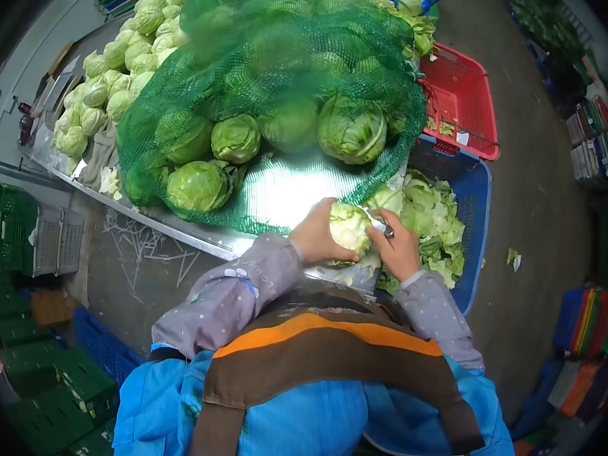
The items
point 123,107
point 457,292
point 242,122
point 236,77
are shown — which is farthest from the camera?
point 457,292

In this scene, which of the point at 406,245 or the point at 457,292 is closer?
the point at 406,245

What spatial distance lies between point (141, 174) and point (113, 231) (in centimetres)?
151.4

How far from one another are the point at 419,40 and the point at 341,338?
841mm

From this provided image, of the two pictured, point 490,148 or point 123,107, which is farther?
point 490,148

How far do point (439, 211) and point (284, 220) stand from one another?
70.3 cm

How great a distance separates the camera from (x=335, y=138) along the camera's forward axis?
1.296 ft

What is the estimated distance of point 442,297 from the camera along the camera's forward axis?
0.297m

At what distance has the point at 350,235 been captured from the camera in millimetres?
378

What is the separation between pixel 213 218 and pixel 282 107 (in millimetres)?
239

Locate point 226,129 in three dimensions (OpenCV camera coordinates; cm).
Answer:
(-15.0, -19.2, 40.8)

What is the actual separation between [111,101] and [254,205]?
0.600 metres

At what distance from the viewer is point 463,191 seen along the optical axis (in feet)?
2.710

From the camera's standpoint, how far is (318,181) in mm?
500

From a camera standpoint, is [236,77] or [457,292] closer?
[236,77]

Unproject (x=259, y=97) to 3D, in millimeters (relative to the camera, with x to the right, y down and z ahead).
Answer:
(-78, -226, 357)

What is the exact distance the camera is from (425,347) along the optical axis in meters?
0.212

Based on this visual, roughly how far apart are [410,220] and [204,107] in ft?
2.393

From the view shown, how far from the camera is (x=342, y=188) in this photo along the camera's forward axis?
48.5 centimetres

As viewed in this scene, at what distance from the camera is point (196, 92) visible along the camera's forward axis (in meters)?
0.344

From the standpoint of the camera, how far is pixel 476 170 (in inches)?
28.28

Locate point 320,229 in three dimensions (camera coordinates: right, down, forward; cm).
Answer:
(2.6, 0.2, 36.5)

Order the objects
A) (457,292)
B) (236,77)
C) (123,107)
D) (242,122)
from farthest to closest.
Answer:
(457,292)
(123,107)
(242,122)
(236,77)
